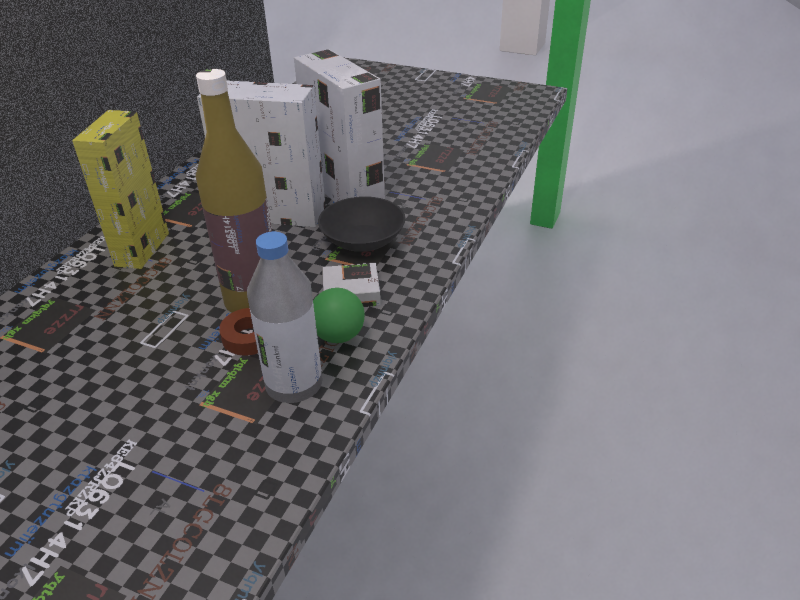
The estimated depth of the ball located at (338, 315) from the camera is 819 mm.
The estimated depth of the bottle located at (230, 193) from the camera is 794 mm.
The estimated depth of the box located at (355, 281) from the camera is 919 mm.
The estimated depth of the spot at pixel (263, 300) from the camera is 702 mm.
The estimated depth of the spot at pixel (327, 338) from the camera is 835 mm.
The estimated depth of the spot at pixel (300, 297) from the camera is 710 mm.
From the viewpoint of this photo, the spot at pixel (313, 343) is 759 mm away.
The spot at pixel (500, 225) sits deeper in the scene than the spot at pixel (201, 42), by 838 mm.
